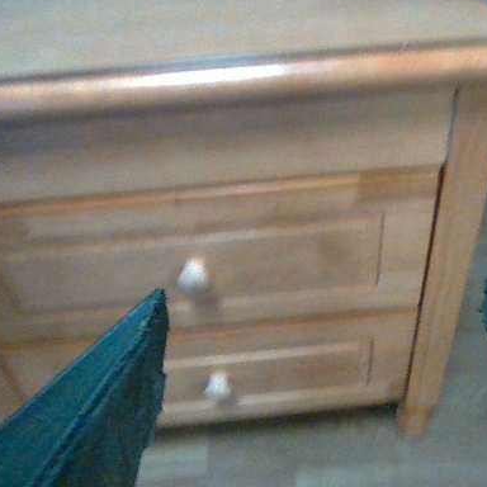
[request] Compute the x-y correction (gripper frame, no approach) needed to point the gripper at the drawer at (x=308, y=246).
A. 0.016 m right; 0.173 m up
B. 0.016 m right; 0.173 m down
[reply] B. 0.016 m right; 0.173 m down
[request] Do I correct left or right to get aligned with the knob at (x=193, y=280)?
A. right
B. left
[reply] B. left
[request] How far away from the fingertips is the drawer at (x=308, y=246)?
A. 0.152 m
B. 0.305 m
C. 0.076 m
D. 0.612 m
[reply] B. 0.305 m
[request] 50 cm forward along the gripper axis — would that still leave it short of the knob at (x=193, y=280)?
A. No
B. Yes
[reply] A. No
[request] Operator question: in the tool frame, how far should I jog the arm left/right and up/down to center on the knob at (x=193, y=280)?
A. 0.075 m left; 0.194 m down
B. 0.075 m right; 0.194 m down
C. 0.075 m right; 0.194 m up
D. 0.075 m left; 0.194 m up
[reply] A. 0.075 m left; 0.194 m down
